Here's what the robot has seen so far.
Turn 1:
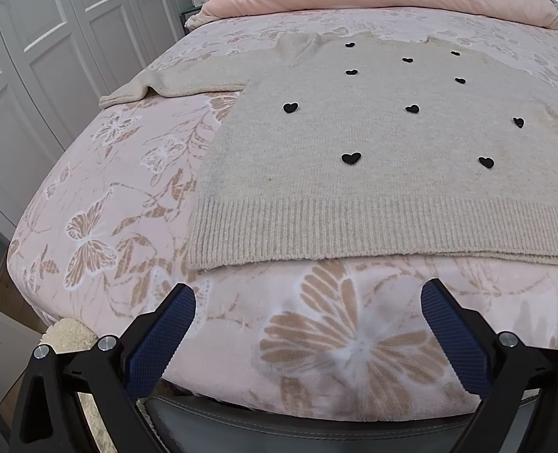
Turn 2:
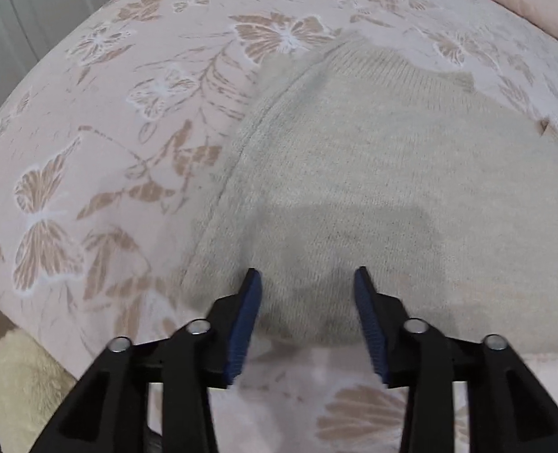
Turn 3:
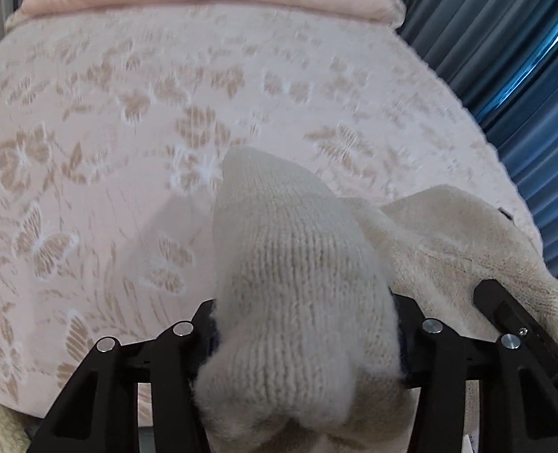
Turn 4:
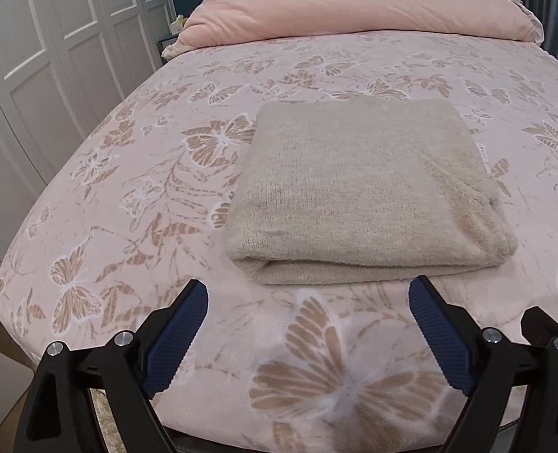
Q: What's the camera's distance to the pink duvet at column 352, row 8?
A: 720 mm
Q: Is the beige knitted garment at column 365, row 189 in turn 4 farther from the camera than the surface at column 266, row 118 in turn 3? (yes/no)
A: No
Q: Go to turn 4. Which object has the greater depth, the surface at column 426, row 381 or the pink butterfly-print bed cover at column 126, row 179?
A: The pink butterfly-print bed cover at column 126, row 179
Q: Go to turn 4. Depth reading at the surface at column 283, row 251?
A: 204 mm
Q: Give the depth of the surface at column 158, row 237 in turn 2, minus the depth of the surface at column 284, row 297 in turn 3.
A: 90 mm
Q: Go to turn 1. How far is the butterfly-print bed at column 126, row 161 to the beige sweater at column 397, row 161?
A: 366 mm
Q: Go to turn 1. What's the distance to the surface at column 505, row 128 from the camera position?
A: 256 mm
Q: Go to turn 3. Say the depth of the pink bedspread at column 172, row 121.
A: 427 mm
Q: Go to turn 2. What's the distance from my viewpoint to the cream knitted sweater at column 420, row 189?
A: 172 mm
